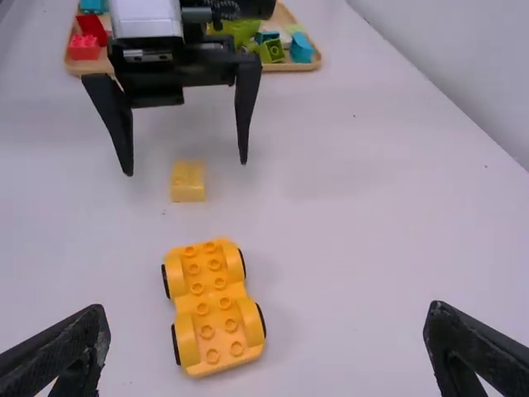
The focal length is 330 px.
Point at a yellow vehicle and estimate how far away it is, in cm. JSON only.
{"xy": [219, 330], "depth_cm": 21.9}
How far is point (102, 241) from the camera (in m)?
0.277
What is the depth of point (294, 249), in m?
0.293
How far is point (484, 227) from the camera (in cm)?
33.6
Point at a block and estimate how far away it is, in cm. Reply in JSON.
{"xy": [188, 189], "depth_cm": 30.7}
